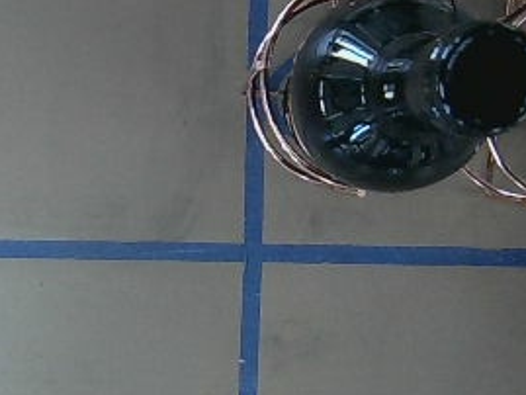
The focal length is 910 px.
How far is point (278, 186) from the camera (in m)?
0.481
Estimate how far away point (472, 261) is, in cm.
48.1
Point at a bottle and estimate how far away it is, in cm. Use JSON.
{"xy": [399, 83], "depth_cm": 27.1}
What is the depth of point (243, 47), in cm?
47.3
